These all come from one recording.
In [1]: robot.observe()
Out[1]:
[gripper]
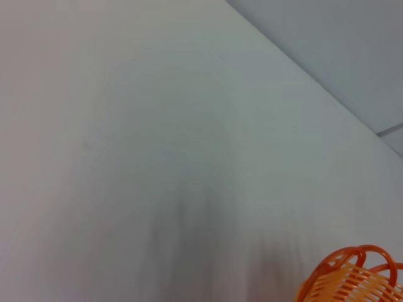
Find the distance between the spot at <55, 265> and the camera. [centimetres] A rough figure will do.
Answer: 16 cm
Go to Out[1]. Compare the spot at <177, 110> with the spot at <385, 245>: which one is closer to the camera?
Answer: the spot at <177, 110>
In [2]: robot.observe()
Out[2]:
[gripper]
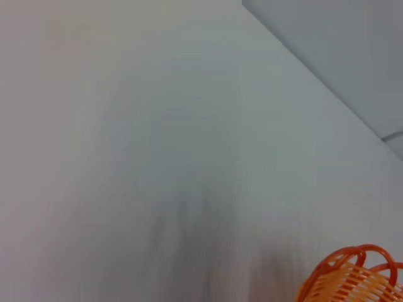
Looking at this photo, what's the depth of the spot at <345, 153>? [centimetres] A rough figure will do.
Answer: 42 cm
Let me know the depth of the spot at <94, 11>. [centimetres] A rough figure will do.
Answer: 23 cm
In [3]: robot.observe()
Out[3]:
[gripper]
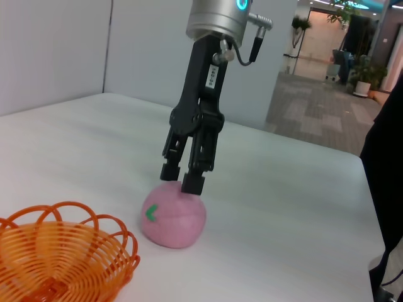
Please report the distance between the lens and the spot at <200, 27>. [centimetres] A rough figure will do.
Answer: 34 cm
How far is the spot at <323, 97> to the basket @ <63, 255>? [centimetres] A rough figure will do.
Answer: 410 cm
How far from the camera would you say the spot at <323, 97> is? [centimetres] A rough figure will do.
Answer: 408 cm
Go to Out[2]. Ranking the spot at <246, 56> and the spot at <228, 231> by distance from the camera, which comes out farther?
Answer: the spot at <246, 56>
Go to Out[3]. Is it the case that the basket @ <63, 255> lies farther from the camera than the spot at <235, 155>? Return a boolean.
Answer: false
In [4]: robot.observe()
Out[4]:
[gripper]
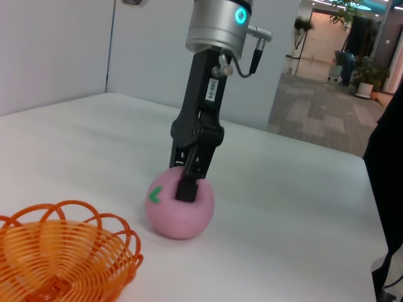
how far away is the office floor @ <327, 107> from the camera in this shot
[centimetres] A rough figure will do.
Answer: 368 cm
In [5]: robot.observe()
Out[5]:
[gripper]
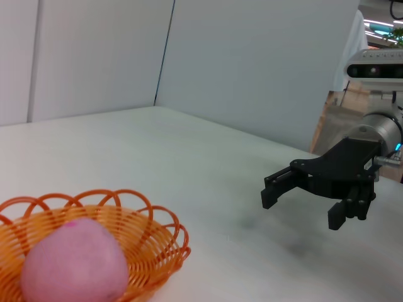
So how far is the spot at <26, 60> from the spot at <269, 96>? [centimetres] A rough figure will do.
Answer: 51 cm
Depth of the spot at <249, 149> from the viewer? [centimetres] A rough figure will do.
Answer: 75 cm
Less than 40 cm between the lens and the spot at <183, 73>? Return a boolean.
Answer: false
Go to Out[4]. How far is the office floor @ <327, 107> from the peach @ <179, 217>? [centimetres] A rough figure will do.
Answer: 359 cm
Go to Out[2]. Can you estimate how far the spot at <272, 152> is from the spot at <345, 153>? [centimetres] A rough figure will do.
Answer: 15 cm
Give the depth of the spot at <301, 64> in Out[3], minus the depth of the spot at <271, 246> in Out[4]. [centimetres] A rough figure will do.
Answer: 363 cm
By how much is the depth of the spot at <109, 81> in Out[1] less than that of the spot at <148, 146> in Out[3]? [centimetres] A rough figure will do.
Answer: 39 cm
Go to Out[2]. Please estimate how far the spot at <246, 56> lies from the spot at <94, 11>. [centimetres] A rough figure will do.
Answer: 16 cm
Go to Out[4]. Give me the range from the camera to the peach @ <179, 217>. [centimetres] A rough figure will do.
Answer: 35 cm
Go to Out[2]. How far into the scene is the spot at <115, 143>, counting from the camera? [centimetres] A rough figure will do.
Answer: 20 cm
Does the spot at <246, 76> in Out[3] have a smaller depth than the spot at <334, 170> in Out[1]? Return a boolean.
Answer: false
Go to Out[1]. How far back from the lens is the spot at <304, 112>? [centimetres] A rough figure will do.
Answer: 42 cm
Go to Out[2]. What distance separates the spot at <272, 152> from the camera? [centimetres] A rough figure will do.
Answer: 32 cm
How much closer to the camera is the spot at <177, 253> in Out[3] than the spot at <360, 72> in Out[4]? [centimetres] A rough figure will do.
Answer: 356 cm
